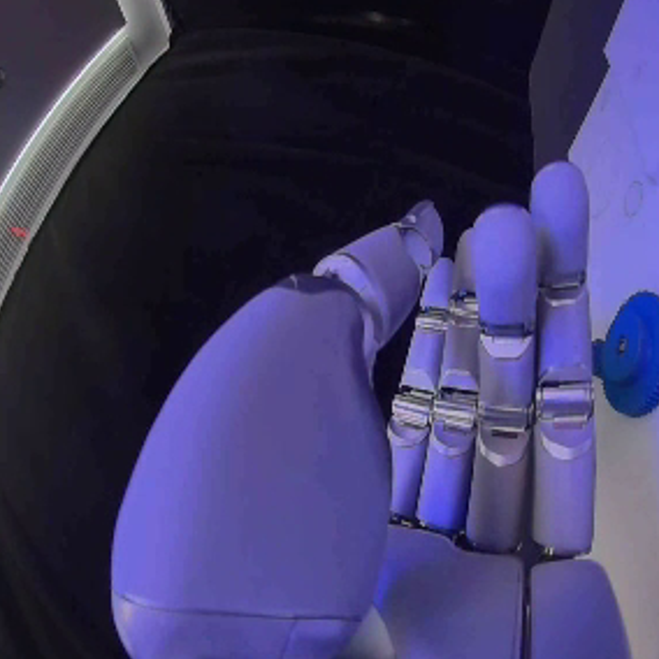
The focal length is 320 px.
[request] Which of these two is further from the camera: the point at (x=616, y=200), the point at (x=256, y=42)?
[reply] the point at (x=256, y=42)
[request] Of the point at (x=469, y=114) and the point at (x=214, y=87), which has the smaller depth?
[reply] the point at (x=469, y=114)
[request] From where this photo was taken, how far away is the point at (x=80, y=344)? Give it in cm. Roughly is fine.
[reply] ~75 centimeters
